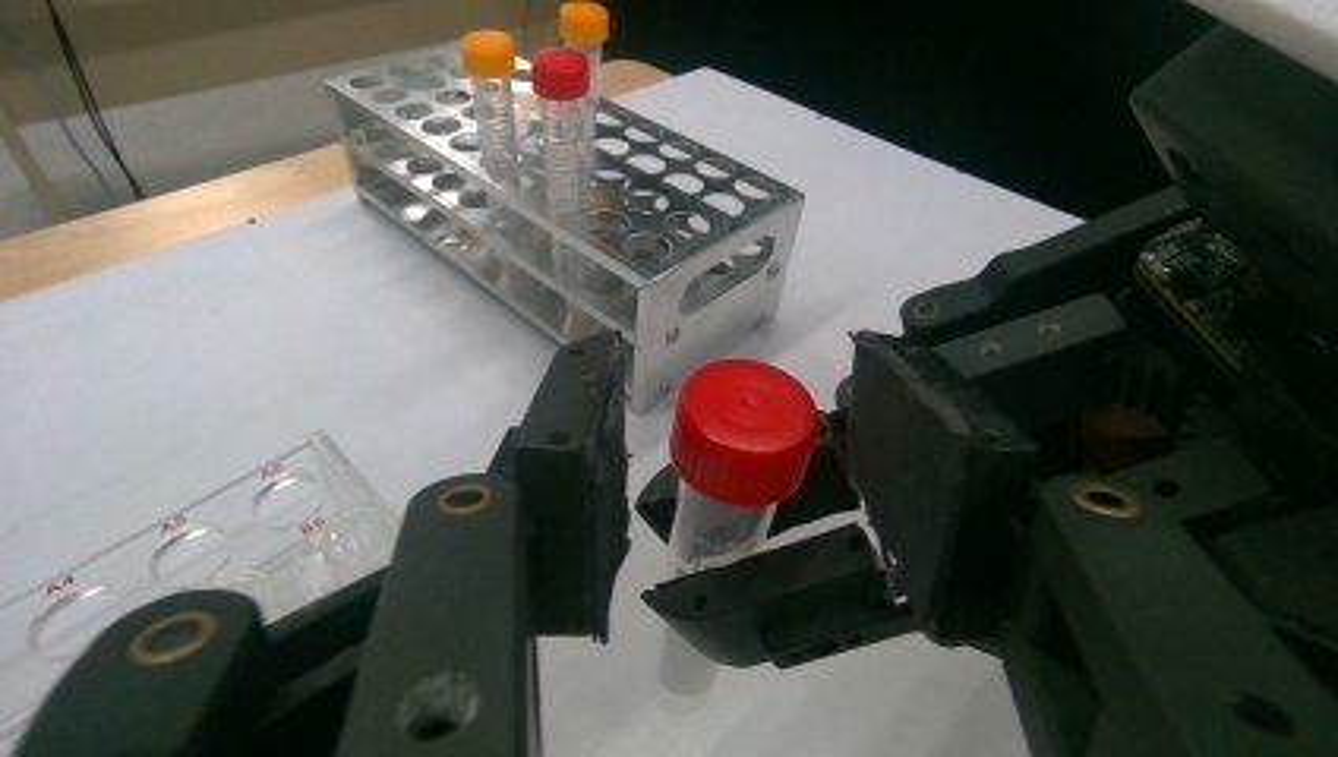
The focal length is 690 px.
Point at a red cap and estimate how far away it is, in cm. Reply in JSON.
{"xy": [746, 417], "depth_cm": 9.6}
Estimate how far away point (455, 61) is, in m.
0.385
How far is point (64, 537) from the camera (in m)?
0.240
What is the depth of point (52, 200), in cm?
128.7
